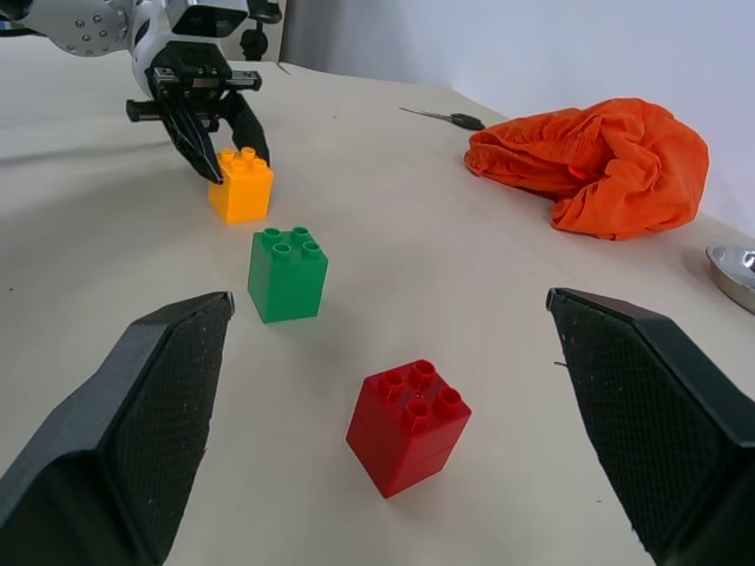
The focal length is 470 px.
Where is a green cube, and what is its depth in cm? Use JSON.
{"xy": [289, 264], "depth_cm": 23.5}
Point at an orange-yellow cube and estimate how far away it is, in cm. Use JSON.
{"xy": [240, 199], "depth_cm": 31.6}
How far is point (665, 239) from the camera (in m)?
0.512
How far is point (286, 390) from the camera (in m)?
0.214
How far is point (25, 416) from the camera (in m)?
0.174
